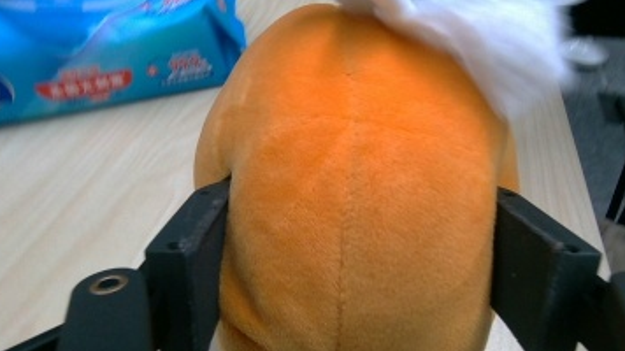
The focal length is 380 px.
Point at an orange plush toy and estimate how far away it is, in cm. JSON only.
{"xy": [353, 188], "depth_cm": 7.0}
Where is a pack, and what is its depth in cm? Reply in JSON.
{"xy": [78, 50], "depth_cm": 23.9}
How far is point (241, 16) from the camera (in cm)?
36.5
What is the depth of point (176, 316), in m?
0.068
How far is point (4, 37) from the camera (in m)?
0.230
